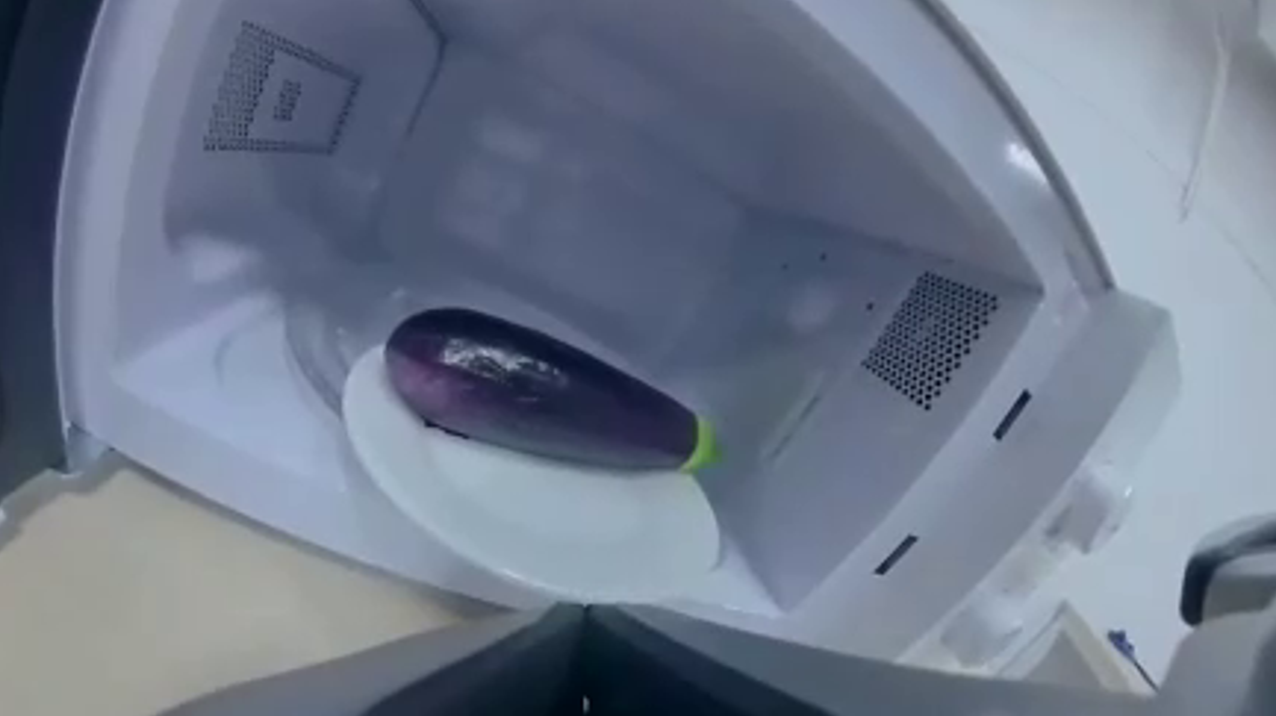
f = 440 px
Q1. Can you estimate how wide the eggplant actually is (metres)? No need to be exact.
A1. 0.04 metres wide.

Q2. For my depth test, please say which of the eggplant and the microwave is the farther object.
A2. I think the microwave.

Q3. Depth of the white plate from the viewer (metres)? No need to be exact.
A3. Depth: 0.13 metres.

